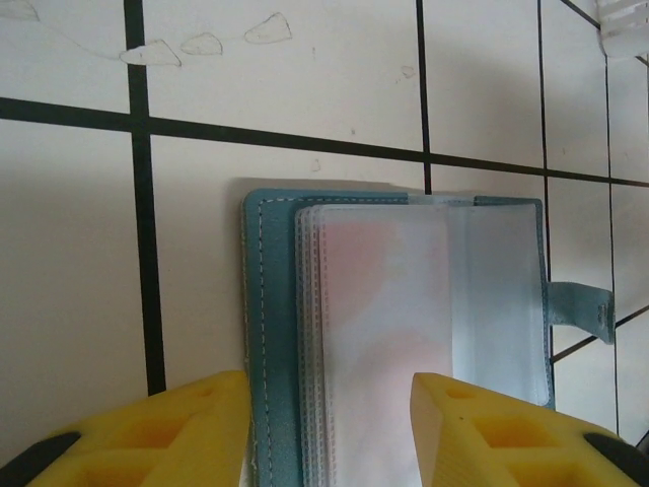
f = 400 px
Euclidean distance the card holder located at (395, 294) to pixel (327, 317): 2.6 cm
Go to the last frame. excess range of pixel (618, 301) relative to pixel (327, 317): 17.3 cm
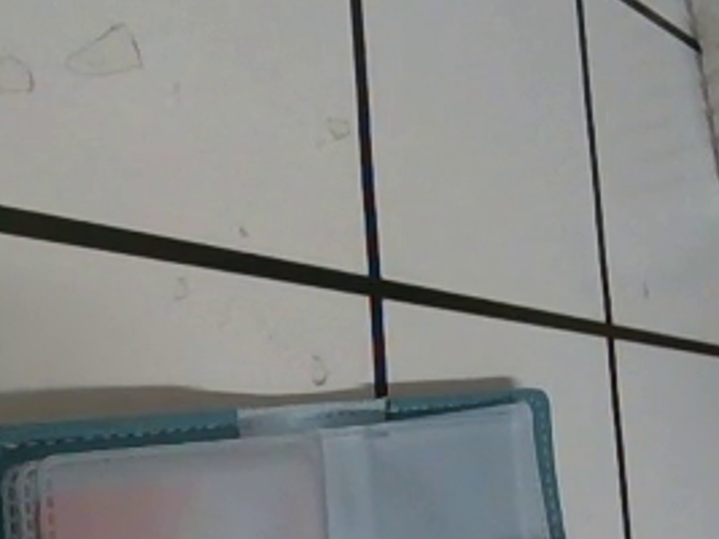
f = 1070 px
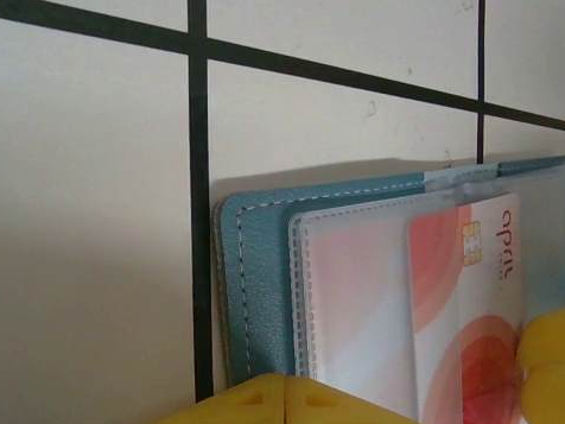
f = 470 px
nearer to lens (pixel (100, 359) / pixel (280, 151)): Pixel (100, 359)
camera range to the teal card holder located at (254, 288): 8.9 cm
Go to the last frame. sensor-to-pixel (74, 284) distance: 7.3 cm
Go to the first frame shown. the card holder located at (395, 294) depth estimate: 11.9 cm
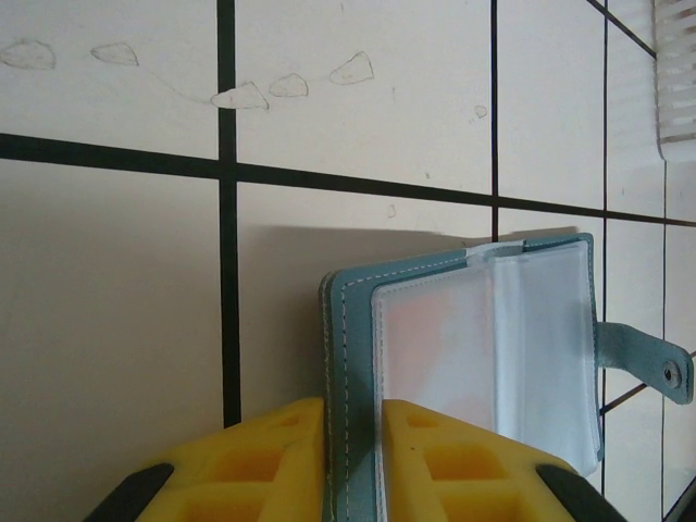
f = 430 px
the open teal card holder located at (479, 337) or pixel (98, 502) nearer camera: Pixel (98, 502)
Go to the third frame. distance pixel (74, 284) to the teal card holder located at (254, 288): 3.2 cm
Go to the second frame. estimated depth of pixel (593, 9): 31.3 cm
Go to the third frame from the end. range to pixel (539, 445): 23.3 cm
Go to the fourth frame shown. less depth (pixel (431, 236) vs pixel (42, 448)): Pixel (42, 448)
